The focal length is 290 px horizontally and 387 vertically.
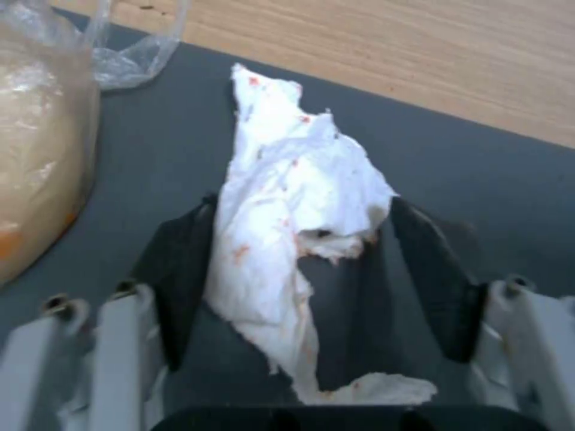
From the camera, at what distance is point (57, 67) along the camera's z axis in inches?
5.15

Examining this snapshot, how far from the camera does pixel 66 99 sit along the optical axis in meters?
0.128

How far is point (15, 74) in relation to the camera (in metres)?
0.120

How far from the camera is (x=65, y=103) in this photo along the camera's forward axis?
12.7cm

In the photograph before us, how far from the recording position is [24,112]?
0.118 meters

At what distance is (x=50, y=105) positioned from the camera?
0.123m

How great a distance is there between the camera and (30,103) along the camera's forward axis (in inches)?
4.70

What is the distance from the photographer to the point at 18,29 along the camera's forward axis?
135 mm

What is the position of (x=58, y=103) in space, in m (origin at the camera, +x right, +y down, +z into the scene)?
(-0.099, -0.036, 0.125)

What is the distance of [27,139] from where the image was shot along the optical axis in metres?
0.116
